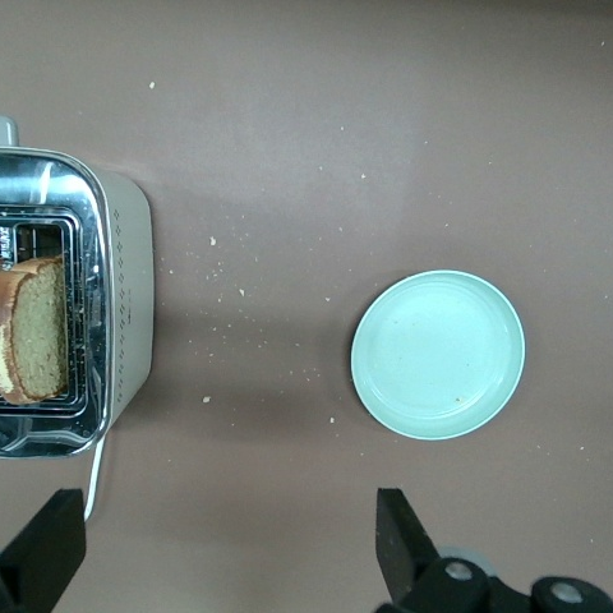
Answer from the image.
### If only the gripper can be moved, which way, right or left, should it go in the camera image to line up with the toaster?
left

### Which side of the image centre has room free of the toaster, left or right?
right

